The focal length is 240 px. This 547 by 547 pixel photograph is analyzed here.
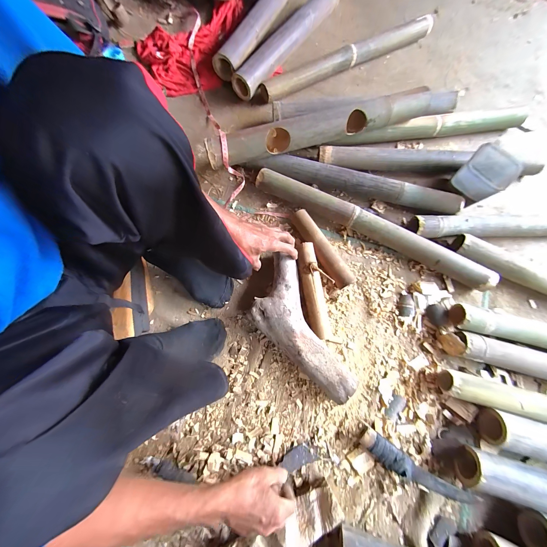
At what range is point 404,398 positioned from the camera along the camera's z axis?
0.553 metres

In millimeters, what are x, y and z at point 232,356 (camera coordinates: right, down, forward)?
(-100, 202, 575)

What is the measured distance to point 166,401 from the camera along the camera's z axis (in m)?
0.250

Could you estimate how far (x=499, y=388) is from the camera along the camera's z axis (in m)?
0.513

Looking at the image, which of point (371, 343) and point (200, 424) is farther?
point (371, 343)

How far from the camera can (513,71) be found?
730mm

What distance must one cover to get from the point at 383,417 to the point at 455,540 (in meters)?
0.253

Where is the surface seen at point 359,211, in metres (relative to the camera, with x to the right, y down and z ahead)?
(0.227, -0.164, 0.618)

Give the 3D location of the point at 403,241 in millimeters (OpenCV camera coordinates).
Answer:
(328, -81, 595)

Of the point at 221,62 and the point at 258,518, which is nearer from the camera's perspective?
the point at 258,518

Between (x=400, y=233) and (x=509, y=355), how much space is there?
0.358 meters

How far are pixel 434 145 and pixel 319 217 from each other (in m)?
0.426

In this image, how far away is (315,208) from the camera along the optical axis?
25.65 inches

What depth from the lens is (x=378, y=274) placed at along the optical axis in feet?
2.061

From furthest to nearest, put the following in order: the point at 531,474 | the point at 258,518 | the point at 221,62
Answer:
the point at 221,62
the point at 531,474
the point at 258,518

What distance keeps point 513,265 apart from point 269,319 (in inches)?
23.63

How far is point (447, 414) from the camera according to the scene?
21.19 inches

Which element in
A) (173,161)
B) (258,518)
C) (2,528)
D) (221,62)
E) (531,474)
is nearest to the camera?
(2,528)

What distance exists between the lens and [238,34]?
0.736m

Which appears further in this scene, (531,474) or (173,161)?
(531,474)

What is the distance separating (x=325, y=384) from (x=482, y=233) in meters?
0.566

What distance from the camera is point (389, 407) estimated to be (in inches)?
21.39

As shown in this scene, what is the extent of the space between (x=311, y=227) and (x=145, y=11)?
1.039 m
